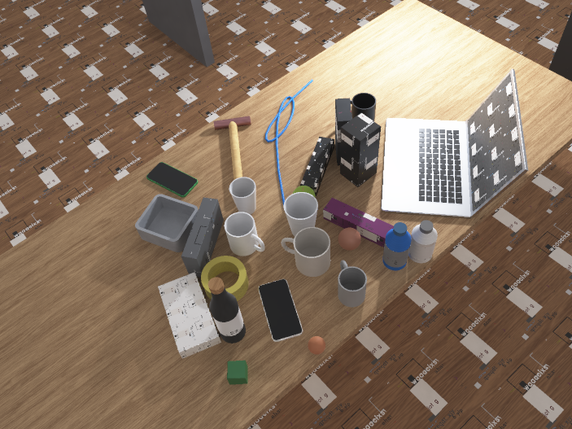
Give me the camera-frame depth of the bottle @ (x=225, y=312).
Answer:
3.7ft
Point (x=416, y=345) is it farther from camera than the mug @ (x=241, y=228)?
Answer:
yes
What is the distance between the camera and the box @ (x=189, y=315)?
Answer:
4.2ft
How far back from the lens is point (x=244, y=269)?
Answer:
4.3ft
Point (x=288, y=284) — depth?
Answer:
4.4ft
